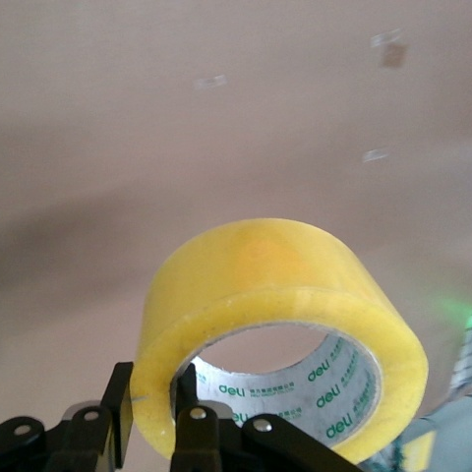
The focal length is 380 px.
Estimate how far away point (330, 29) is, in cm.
38.8
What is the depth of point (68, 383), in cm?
46.4
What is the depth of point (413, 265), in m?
0.59
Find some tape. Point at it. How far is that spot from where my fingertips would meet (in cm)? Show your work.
Where the fingertips would meet: pixel (155, 384), depth ≈ 16.4 cm
Tape: pixel (249, 274), depth ≈ 12.3 cm
Ahead = object depth - fingertip depth = 12.3 - 16.4 = -4.1 cm
Right of the fingertips ≈ 3.3 cm
Down from the fingertips ≈ -5.1 cm
Total distance = sqrt(ahead^2 + right^2 + down^2) = sqrt((-4.1)^2 + 3.3^2 + (-5.1)^2) = 7.3 cm
